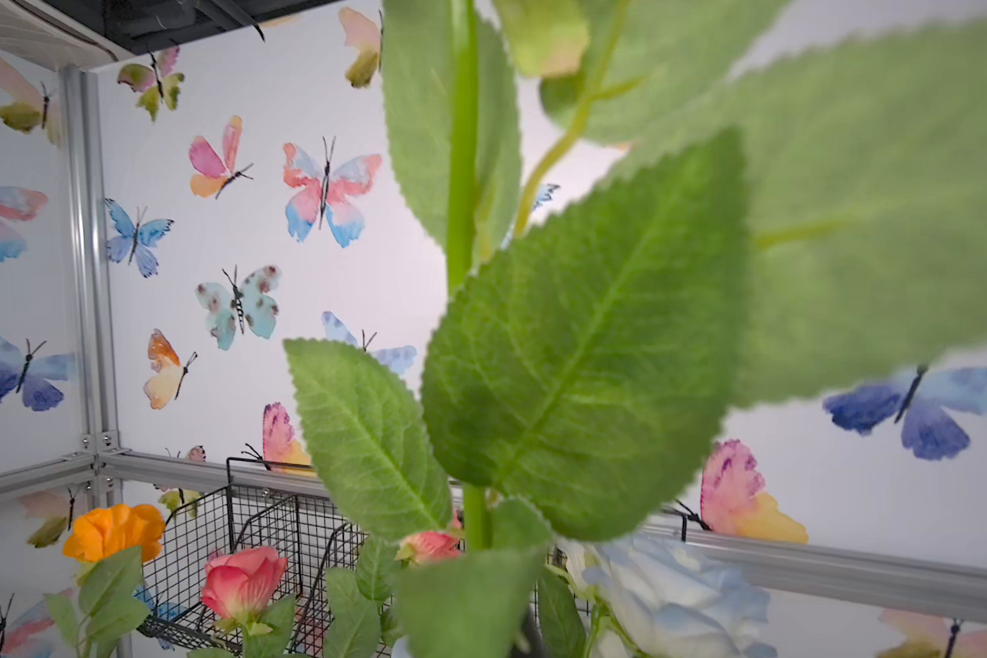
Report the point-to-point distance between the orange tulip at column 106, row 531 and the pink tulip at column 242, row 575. The distance is about 16.1 centimetres.
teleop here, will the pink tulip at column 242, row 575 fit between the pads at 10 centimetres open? yep
